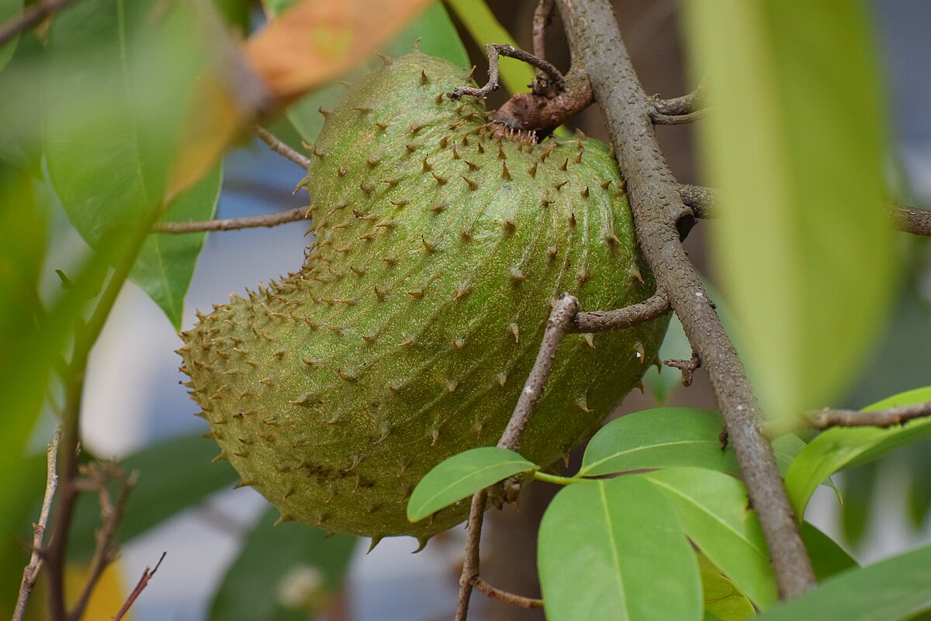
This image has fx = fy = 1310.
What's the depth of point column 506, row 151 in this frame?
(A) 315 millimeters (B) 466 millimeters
B
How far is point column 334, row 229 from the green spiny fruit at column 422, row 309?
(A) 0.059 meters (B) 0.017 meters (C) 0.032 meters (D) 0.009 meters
A
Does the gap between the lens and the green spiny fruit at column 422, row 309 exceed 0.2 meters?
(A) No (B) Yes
B
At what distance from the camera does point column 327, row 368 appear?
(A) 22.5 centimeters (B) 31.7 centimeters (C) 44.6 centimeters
C
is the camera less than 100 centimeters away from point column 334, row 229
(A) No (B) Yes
B
